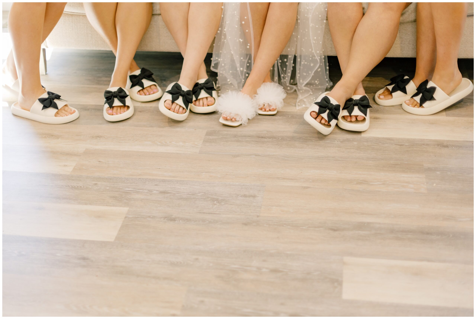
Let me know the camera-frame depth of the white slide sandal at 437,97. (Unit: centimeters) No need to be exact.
227 centimeters
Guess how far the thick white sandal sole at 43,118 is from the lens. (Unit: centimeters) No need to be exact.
233 centimeters
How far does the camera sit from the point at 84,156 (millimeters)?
2152 millimeters
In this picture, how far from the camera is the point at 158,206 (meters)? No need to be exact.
1.94 meters
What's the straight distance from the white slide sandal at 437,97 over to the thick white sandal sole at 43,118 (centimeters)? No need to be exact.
144 centimeters
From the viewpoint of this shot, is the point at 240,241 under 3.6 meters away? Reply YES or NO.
YES
